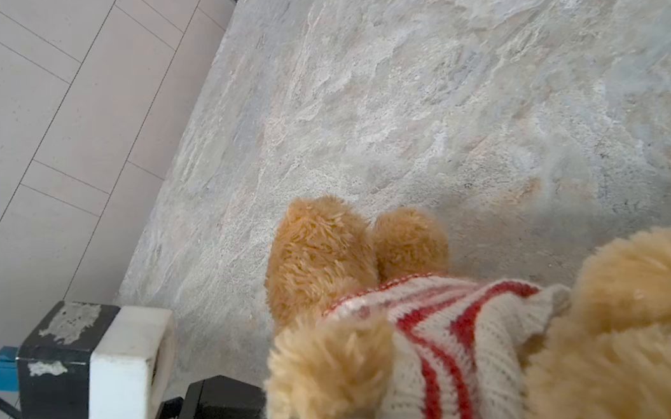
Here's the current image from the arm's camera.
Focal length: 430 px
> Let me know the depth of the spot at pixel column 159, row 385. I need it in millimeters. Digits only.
166
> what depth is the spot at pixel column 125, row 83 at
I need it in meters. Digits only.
0.696
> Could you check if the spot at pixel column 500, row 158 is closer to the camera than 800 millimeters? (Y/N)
Y
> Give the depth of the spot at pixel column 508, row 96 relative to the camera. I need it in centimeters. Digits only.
34.5
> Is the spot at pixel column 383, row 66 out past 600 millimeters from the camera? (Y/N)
N
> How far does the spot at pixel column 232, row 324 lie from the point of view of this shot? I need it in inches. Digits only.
17.8
